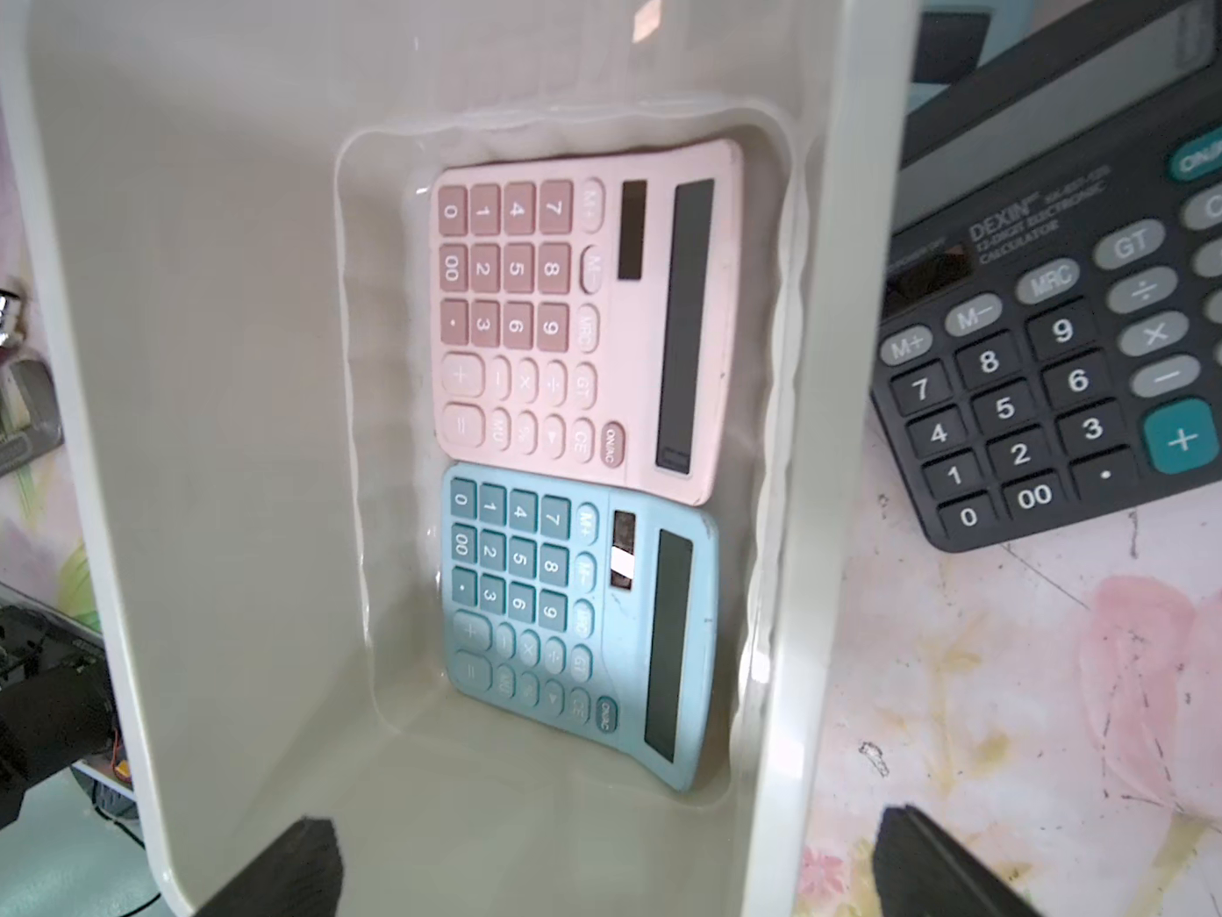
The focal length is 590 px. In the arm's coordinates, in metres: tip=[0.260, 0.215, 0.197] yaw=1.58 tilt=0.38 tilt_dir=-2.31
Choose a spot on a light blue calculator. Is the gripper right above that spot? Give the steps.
Light blue calculator: at (576, 570)
Going straight down, the gripper lands at: (709, 570)
Error right in the picture ≈ -0.061 m
Error up in the picture ≈ -0.010 m
Picture right, in the arm's axes = (cos(yaw), sin(yaw)) = (cos(1.58), sin(1.58)) = (-0.009, 1.000)
Picture up, in the arm's axes = (-sin(yaw), cos(yaw)) = (-1.000, -0.009)
Move = error right × picture right + error up × picture up = -0.061 × (-0.009, 1.000) + (-0.010) × (-1.000, -0.009) = (0.011, -0.061) m
New position = tip + move = (0.260, 0.215) + (0.011, -0.061) = (0.271, 0.154) m
Distance to move = √(0.011² + (-0.061)²) = 0.062 m
Lined up (within 0.02 m)? 0.062 ≥ 0.02, so no
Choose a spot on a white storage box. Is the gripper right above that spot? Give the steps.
White storage box: at (565, 903)
Going straight down, the gripper lands at: (709, 570)
Error right in the picture ≈ -0.043 m
Error up in the picture ≈ -0.110 m
Picture right, in the arm's axes = (cos(yaw), sin(yaw)) = (cos(1.58), sin(1.58)) = (-0.009, 1.000)
Picture up, in the arm's axes = (-sin(yaw), cos(yaw)) = (-1.000, -0.009)
Move = error right × picture right + error up × picture up = -0.043 × (-0.009, 1.000) + (-0.110) × (-1.000, -0.009) = (0.110, -0.042) m
New position = tip + move = (0.260, 0.215) + (0.110, -0.042) = (0.370, 0.173) m
Distance to move = √(0.110² + (-0.042)²) = 0.118 m
Lined up (within 0.02 m)? 0.118 ≥ 0.02, so no
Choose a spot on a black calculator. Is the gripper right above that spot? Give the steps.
Black calculator: at (1103, 365)
Going straight down, the gripper lands at: (709, 570)
Error right in the picture ≈ 0.124 m
Error up in the picture ≈ 0.074 m
Picture right, in the arm's axes = (cos(yaw), sin(yaw)) = (cos(1.58), sin(1.58)) = (-0.009, 1.000)
Picture up, in the arm's axes = (-sin(yaw), cos(yaw)) = (-1.000, -0.009)
Move = error right × picture right + error up × picture up = 0.124 × (-0.009, 1.000) + 0.074 × (-1.000, -0.009) = (-0.075, 0.123) m
New position = tip + move = (0.260, 0.215) + (-0.075, 0.123) = (0.185, 0.338) m
Distance to move = √((-0.075)² + 0.123²) = 0.144 m
Lined up (within 0.02 m)? 0.144 ≥ 0.02, so no
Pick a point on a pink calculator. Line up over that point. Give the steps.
Pink calculator: at (582, 282)
Going straight down, the gripper lands at: (709, 570)
Error right in the picture ≈ -0.057 m
Error up in the picture ≈ 0.105 m
Picture right, in the arm's axes = (cos(yaw), sin(yaw)) = (cos(1.58), sin(1.58)) = (-0.009, 1.000)
Picture up, in the arm's axes = (-sin(yaw), cos(yaw)) = (-1.000, -0.009)
Move = error right × picture right + error up × picture up = -0.057 × (-0.009, 1.000) + 0.105 × (-1.000, -0.009) = (-0.104, -0.058) m
New position = tip + move = (0.260, 0.215) + (-0.104, -0.058) = (0.156, 0.157) m
Distance to move = √((-0.104)² + (-0.058)²) = 0.119 m
Already lined up (within 0.02 m)? 0.119 ≥ 0.02, so no
